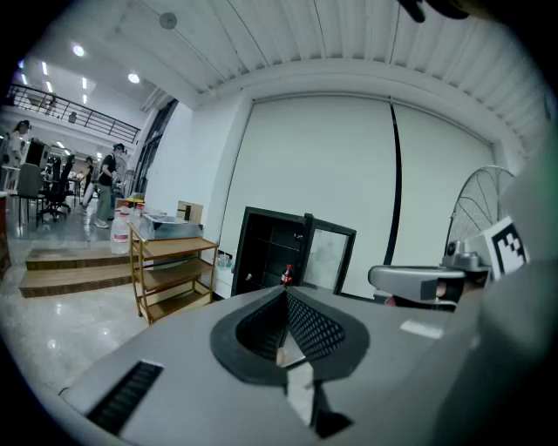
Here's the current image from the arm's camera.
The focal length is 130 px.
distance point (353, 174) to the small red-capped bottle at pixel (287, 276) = 987 millimeters
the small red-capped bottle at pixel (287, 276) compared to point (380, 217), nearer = The small red-capped bottle at pixel (287, 276)
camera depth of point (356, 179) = 1012 millimeters
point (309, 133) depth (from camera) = 1175 millimeters
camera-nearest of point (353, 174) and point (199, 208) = Point (353, 174)
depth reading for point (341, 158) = 1060 millimeters
